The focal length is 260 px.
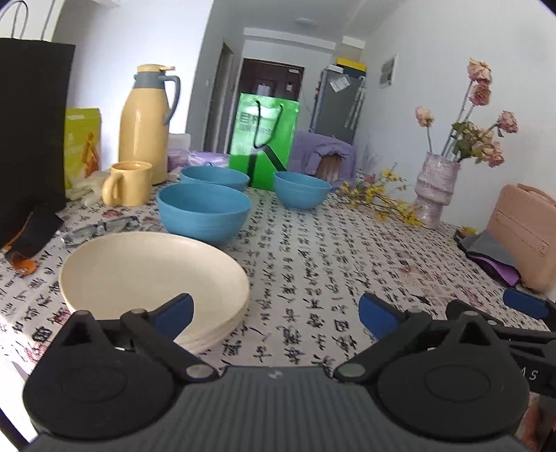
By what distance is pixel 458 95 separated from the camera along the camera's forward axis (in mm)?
1017

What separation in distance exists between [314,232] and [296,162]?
91.3cm

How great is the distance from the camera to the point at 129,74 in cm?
235.3

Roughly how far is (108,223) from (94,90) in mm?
3450

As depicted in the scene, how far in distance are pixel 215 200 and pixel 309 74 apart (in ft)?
15.904

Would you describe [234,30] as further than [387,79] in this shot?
Yes

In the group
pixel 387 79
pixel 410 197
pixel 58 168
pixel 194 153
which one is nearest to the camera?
pixel 58 168

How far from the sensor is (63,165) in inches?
14.25

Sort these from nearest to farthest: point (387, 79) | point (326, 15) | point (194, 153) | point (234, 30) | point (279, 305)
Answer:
point (279, 305), point (194, 153), point (387, 79), point (326, 15), point (234, 30)

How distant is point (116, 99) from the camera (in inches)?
97.48

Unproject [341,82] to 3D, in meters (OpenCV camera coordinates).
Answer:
(0.801, -1.875, 2.810)

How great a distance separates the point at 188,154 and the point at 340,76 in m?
2.848

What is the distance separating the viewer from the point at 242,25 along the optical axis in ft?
11.303

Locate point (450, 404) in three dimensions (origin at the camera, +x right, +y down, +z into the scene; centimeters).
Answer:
(3.9, 3.9, 3.9)

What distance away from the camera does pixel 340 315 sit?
0.990 feet

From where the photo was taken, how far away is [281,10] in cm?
273.6

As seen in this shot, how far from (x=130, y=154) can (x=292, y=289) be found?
0.515 metres

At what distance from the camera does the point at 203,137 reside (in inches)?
134.68

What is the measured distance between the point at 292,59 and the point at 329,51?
2.431 feet

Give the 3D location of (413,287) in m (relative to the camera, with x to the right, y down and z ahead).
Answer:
(0.231, 0.095, 0.393)

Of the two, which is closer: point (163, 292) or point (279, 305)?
point (163, 292)

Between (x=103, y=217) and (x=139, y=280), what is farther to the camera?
(x=103, y=217)

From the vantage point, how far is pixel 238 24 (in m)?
3.281
